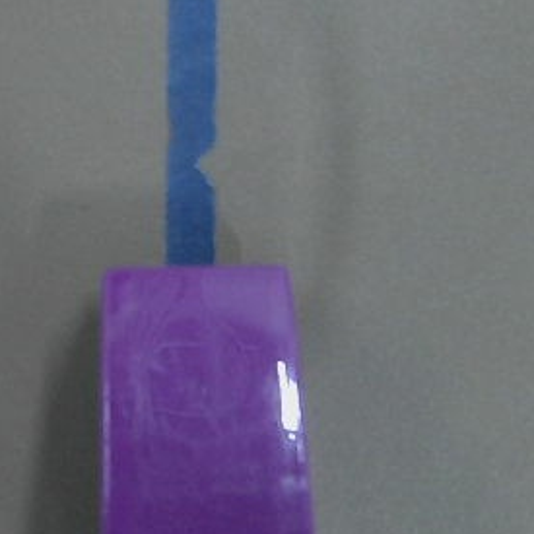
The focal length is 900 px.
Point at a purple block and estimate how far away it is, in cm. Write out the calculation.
Location: (208, 531)
Opposite edges: (103, 451), (305, 451)
Apparent span = 305 - 103 = 202 px
True span: about 3.1 cm
Depth = focal length * true span / apparent span = 900 * 3.1 / 202 = 13.8 cm
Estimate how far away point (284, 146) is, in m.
0.18
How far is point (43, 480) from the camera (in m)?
0.18
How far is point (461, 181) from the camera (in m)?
0.18
